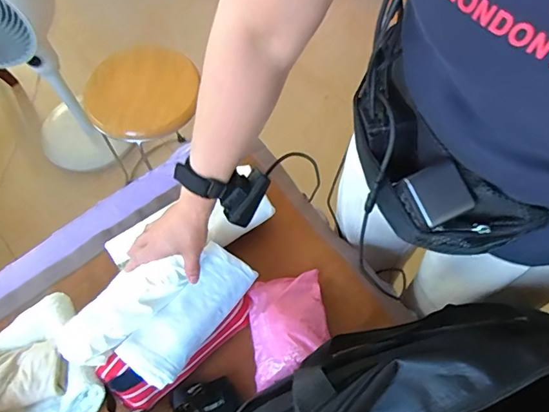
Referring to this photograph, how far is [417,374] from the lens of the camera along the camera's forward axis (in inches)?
15.49

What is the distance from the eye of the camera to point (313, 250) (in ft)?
2.524

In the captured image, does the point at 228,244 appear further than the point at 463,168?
Yes

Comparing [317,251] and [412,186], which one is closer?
[412,186]

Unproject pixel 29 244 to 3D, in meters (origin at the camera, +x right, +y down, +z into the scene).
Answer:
(-0.820, 0.134, 1.481)

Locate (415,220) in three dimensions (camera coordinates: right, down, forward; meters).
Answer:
(0.133, 0.014, 0.410)

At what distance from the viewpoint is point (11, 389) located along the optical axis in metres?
0.627

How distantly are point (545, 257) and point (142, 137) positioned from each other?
865 millimetres

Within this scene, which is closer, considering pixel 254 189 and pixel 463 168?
pixel 463 168

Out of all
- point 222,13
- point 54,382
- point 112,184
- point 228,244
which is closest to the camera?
point 222,13

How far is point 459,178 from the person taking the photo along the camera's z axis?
391 millimetres

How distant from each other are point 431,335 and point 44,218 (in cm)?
141.2

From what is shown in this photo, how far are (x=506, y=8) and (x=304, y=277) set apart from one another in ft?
1.809

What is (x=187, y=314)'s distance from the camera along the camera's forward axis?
64.2 centimetres

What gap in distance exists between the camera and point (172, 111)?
3.441ft

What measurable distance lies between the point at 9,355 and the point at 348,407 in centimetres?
53.2

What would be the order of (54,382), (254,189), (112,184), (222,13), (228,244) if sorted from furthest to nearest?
(112,184)
(228,244)
(54,382)
(254,189)
(222,13)

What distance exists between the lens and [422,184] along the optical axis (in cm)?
39.4

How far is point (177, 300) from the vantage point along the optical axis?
25.65 inches

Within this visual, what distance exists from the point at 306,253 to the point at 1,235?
114.4 cm

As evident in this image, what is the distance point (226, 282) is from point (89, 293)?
0.934 ft

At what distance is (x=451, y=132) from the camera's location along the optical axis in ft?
1.217

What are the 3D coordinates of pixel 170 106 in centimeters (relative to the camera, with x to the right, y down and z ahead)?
(-24.4, -23.4, 105.3)
